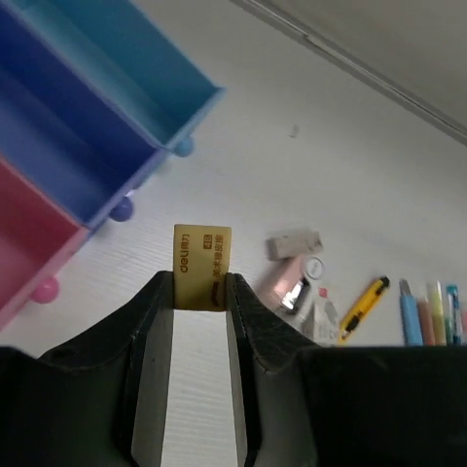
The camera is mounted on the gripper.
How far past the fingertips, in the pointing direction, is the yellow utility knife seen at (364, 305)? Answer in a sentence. Depth-wise, along the approach, the yellow utility knife seen at (364, 305) lies in front of the fingers by 11.0 cm.
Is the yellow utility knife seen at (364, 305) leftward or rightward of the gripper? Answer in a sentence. Measured against the claw, the yellow utility knife seen at (364, 305) lies right.
